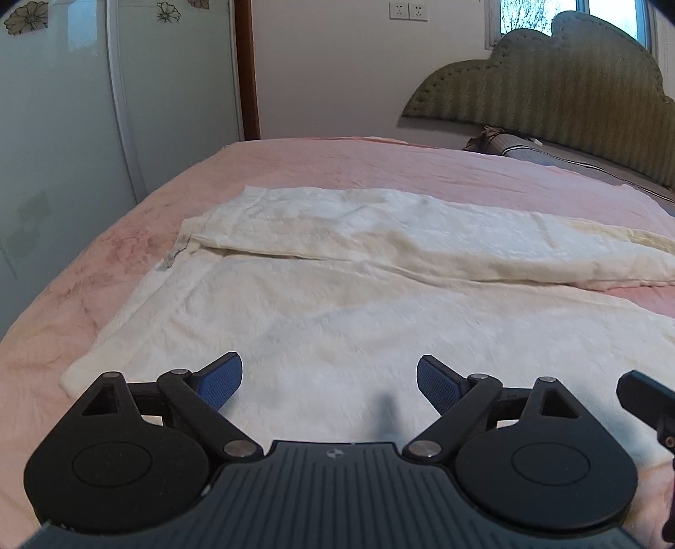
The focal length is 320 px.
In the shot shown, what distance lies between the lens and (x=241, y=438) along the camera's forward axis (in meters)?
0.07

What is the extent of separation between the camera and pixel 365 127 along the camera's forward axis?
140.7 cm

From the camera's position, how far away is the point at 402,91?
1255mm

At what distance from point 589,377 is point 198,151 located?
1.35 m

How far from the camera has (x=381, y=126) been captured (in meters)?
1.39

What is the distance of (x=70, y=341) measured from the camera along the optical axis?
0.686 ft

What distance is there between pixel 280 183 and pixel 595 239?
506mm

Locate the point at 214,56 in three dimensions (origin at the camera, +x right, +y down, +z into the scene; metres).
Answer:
(-0.522, -1.007, 1.040)

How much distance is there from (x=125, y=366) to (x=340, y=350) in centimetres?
16.5

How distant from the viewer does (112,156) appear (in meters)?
0.68

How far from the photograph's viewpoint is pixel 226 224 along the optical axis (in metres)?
0.34

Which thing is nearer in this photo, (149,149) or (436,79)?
(149,149)

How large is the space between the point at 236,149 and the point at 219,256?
43.8 centimetres

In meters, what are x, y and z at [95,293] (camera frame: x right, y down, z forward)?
(-0.245, 0.007, 0.259)

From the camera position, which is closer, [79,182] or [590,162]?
[79,182]

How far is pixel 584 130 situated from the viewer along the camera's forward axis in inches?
42.12

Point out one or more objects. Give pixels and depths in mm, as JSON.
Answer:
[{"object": "pillow", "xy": [527, 152], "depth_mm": 921}, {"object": "pink bedspread", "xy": [337, 169], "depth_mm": 521}, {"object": "green padded headboard", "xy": [569, 88], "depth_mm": 968}]

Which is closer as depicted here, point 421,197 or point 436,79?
point 421,197
